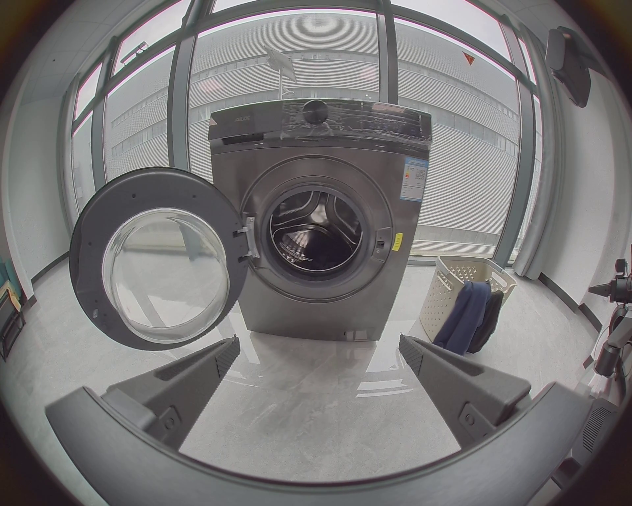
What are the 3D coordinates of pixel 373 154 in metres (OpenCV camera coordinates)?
(0.140, -0.236, 0.365)

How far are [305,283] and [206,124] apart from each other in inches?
54.04

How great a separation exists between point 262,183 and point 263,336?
640 mm

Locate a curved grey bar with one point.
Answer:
(316,489)

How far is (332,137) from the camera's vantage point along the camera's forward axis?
1.157 ft

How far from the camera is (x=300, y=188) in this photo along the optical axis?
423 mm

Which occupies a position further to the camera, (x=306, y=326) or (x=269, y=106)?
(x=306, y=326)

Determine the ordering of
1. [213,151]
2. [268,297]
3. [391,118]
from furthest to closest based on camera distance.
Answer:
[268,297] → [213,151] → [391,118]

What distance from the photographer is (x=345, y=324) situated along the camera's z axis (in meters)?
0.634

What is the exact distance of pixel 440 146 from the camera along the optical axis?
958 mm

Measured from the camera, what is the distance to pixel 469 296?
1.478 ft

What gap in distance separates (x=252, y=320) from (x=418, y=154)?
817 mm

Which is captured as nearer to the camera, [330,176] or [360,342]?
[330,176]

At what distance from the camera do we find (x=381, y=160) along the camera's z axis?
0.371 m

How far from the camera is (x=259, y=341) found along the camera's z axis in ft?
2.240

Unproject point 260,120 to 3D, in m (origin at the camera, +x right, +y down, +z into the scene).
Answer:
(-0.134, -0.321, 0.342)

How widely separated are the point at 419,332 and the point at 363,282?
50.6 centimetres

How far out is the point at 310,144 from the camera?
0.367 meters
